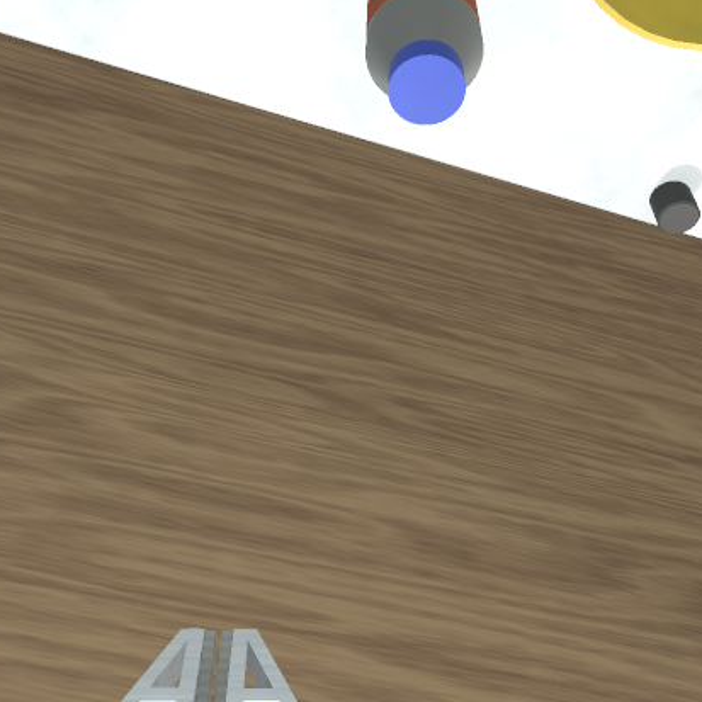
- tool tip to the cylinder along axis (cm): 32
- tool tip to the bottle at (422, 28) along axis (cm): 23
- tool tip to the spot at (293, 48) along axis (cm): 33
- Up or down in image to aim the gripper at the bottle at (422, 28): up
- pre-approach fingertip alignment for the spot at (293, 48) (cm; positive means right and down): [1, -7]
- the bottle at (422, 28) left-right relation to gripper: right
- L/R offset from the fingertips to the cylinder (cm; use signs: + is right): 22
